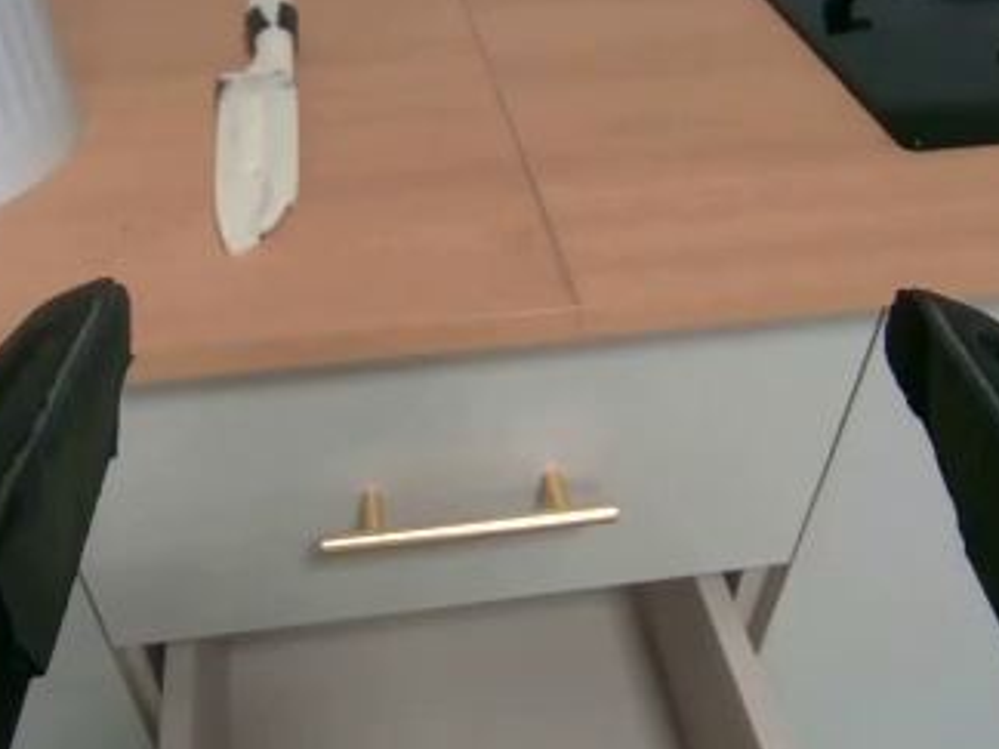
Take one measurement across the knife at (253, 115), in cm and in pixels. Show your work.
Physical size ≈ 3.5 cm
Edge pixels: (217, 115), (297, 115)
Apparent size = 297 - 217 = 80 px
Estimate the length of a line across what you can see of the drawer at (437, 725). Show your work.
Physical size ≈ 29.6 cm
Edge pixels: (161, 725), (778, 725)
Apparent size = 778 - 161 = 617 px
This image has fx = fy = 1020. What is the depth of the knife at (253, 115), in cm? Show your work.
Depth = focal length * physical size / apparent size = 1020 * 3.5 / 80 = 44.6 cm
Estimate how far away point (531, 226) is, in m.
0.392
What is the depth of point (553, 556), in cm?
47.5
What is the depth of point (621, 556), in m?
0.482
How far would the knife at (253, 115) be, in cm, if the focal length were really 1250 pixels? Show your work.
Depth = focal length * physical size / apparent size = 1250 * 3.5 / 80 = 54.7 cm
